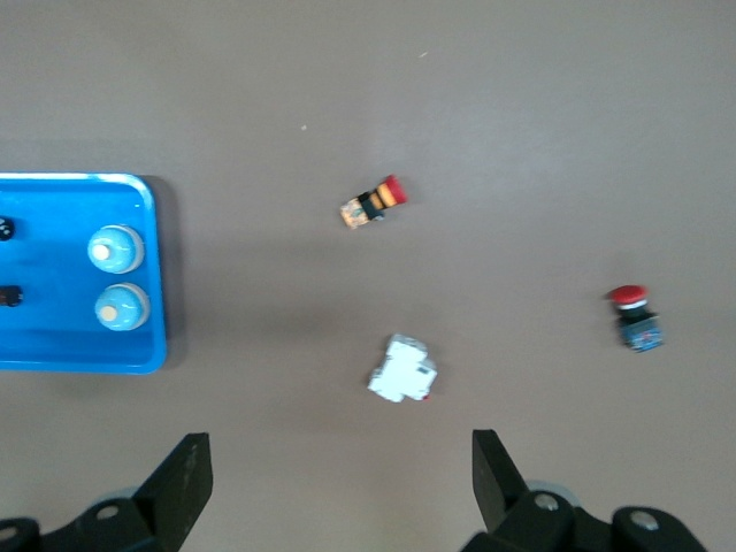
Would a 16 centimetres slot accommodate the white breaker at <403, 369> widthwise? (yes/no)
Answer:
yes
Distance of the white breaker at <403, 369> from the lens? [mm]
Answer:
564 millimetres or so.
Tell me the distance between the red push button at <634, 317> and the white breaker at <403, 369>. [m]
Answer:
Roughly 0.293 metres in a straight line.
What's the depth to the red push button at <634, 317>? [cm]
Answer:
Roughly 54.6 centimetres from the viewpoint.
